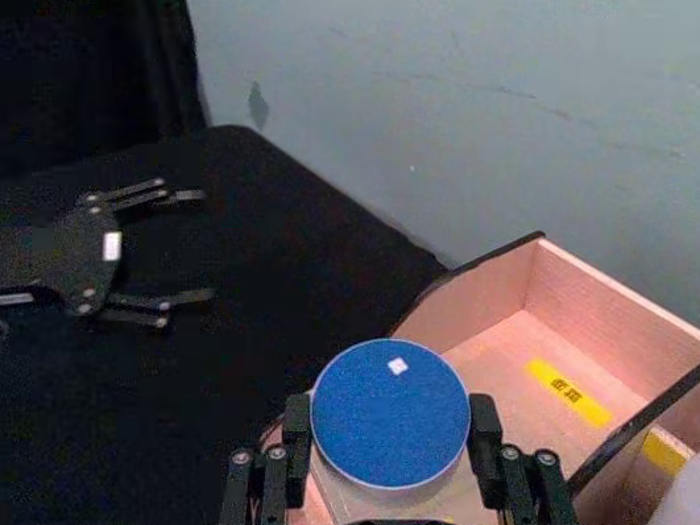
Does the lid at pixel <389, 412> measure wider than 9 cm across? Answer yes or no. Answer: No
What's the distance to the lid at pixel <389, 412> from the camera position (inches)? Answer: 5.9 in
